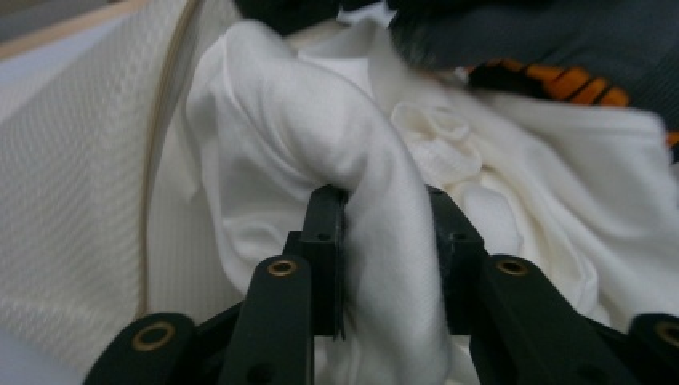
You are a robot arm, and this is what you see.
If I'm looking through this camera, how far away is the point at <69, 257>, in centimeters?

14.3

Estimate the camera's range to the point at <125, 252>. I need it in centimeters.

13.7

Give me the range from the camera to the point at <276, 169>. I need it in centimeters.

10.0

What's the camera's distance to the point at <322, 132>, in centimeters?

8.9

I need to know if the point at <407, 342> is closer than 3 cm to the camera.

No.

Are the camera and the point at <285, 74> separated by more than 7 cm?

Yes.

